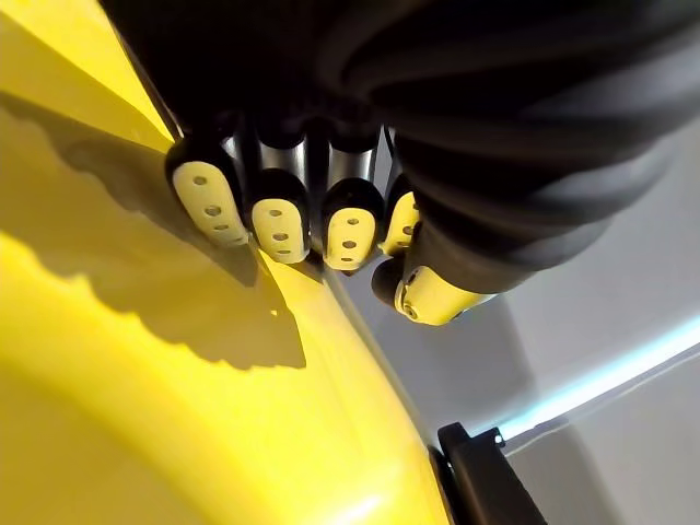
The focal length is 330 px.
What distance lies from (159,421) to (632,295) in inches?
38.29

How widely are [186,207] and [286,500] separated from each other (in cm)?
10.4

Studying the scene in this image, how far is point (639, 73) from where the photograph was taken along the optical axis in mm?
47

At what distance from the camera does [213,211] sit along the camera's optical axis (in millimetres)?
94

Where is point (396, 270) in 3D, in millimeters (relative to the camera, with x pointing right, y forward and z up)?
(12, 100, 1)

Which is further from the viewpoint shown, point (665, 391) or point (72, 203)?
point (665, 391)

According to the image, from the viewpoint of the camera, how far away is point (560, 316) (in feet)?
2.54

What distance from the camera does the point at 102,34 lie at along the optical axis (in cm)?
15.0

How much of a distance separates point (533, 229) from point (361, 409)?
0.381 ft

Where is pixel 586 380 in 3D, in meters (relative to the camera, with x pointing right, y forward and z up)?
(0.549, 0.789, -0.251)

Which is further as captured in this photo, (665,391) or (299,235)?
(665,391)

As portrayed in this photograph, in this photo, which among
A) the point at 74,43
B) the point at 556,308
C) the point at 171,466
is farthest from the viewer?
the point at 556,308

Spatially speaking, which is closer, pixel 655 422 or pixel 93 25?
pixel 93 25

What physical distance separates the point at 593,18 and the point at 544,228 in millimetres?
33

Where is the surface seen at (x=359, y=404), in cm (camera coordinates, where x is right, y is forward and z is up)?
(0.1, 14.7, -5.8)

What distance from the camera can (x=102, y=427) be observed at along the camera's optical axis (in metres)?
0.09

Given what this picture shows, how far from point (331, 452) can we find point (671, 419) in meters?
1.04

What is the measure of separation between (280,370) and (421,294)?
0.09m

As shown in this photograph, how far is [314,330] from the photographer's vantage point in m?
0.15

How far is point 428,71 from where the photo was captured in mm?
61

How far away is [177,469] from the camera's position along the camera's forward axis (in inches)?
3.91

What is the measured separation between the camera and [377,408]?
16.8cm

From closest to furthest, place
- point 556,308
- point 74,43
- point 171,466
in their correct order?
1. point 171,466
2. point 74,43
3. point 556,308
